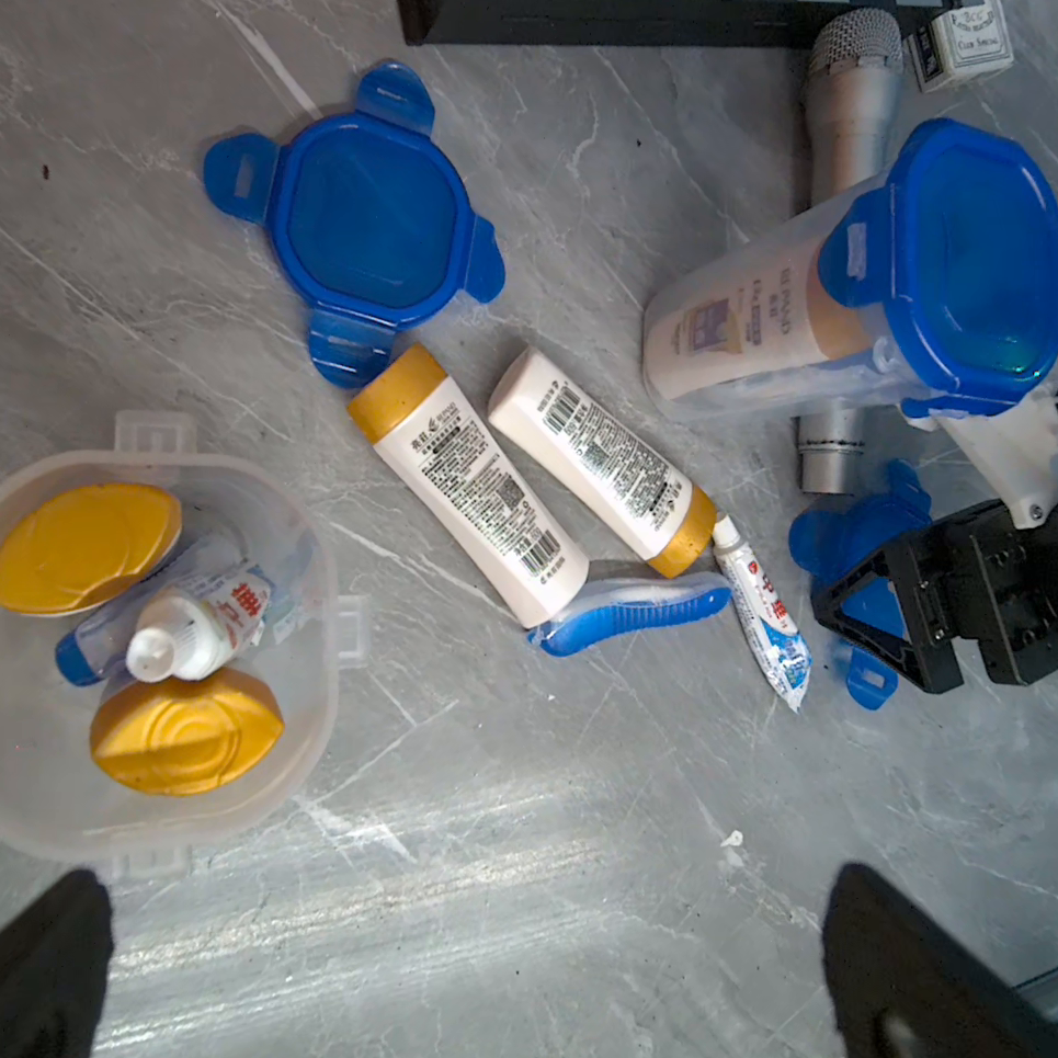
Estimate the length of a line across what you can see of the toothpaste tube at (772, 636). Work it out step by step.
Actual span ~ 10.0 cm
Opposite edges: (714, 527), (805, 697)
Span in pixels = sqrt((805 - 714)**2 + (697 - 527)**2) = 193 px
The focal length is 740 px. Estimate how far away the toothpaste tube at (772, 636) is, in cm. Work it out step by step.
Distance from the camera = focal length * actual span / span in pixels = 740 * 10.0 / 193 = 38.3 cm
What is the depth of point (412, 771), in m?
0.311
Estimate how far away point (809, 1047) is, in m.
0.386
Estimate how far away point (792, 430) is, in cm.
39.8
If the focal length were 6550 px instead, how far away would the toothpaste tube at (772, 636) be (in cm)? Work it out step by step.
Distance from the camera = focal length * actual span / span in pixels = 6550 * 10.0 / 193 = 339.4 cm
